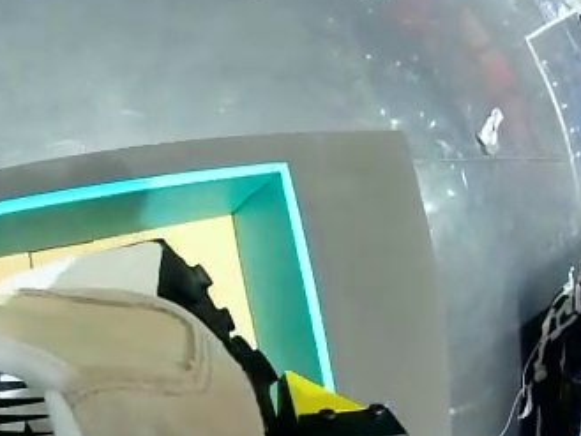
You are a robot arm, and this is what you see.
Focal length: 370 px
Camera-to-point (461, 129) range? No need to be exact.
186 cm.
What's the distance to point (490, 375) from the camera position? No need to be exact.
166 cm.
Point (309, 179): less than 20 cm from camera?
No.
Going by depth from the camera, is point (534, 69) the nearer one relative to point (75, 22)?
No.
